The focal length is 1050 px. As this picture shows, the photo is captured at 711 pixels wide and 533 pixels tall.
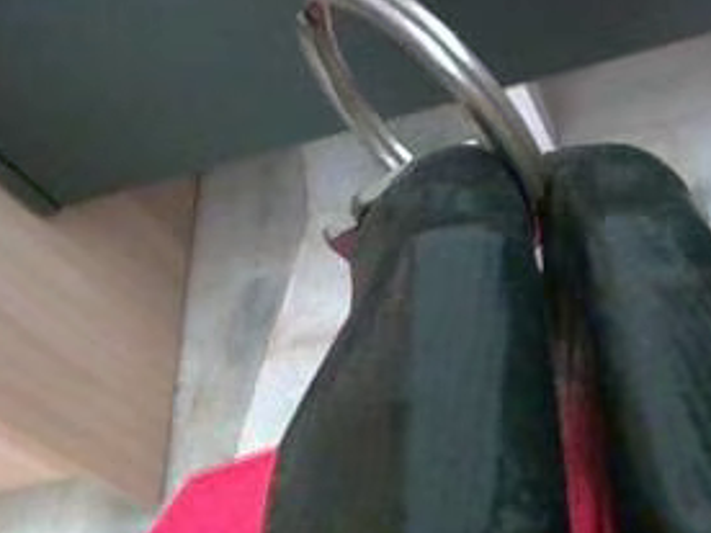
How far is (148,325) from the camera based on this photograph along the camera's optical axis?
3.136 feet

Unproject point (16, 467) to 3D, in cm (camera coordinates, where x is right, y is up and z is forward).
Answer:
(-25.5, -14.9, 86.1)

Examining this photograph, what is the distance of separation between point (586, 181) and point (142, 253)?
36.02 inches

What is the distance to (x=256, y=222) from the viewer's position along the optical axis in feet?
3.47

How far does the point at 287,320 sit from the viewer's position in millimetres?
984

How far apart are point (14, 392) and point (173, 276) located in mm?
240

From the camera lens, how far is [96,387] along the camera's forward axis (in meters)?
0.88

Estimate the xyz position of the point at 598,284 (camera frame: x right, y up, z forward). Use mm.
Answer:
(16, -1, 69)

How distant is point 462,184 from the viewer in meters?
0.08

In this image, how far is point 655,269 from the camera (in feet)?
0.22

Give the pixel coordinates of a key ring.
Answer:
[408, 65]

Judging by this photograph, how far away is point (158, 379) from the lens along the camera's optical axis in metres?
0.96

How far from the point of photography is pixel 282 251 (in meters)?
1.03
